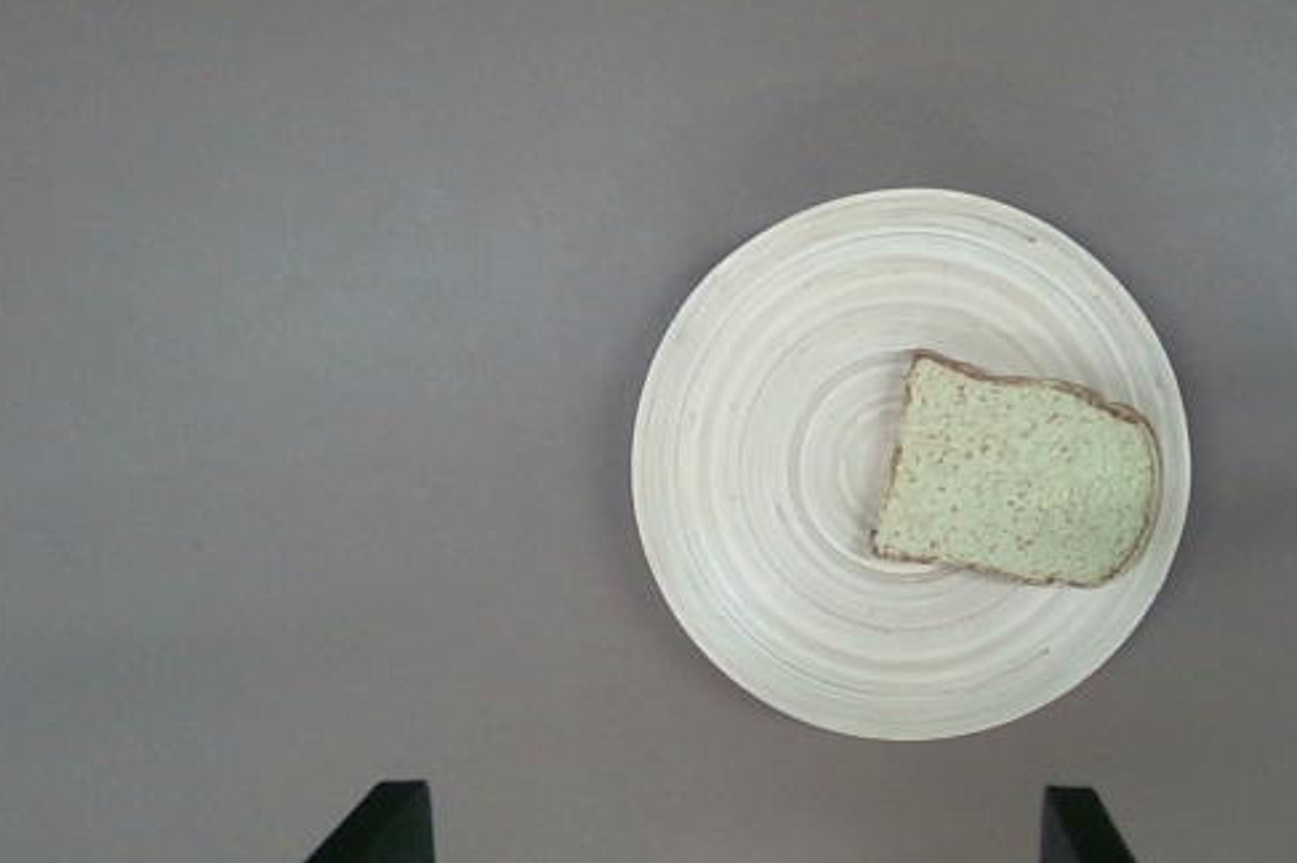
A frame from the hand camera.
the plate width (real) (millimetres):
301
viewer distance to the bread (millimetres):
565
